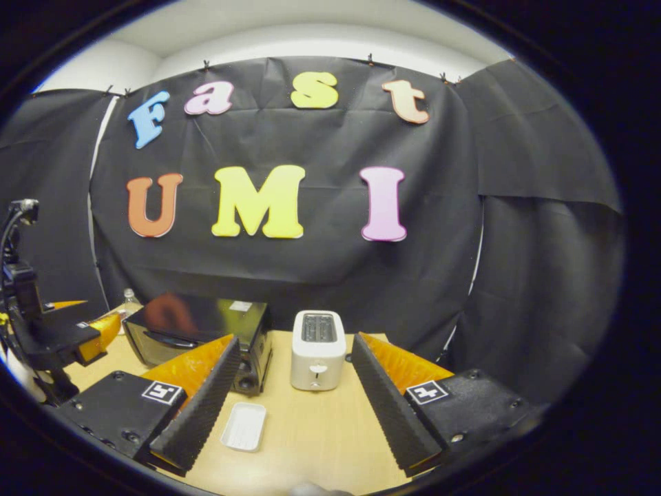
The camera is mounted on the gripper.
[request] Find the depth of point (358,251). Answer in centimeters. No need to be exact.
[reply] approx. 74 cm
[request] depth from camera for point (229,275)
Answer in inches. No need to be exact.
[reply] approx. 28 in
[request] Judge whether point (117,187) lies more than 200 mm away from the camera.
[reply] yes
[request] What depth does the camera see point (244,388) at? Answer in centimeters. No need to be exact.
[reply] approx. 35 cm
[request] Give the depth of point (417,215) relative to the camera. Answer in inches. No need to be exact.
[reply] approx. 30 in
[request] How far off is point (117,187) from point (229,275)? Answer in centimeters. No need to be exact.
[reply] approx. 69 cm
